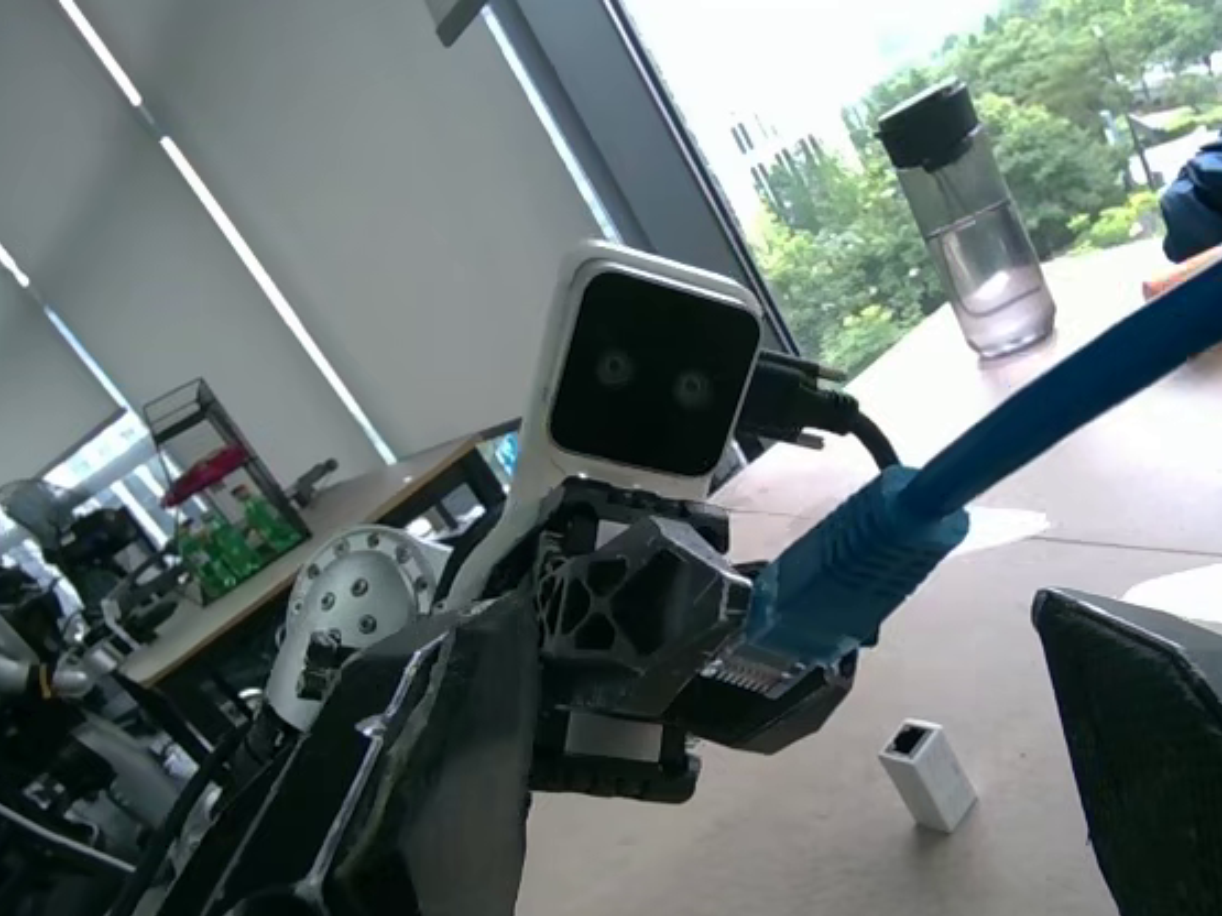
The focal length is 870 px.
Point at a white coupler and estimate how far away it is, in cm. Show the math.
Position in the image: (930, 776)
Endpoints: (900, 728), (957, 824)
Span in the image = √((957 - 900)² + (824 - 728)²) = 112 px
Physical span ≈ 3.7 cm
Distance = focal length · physical span / span in the image = 870 · 3.7 / 112 = 28.7 cm
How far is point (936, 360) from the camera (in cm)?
70.6
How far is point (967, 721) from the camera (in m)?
0.330
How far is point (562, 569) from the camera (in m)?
0.176
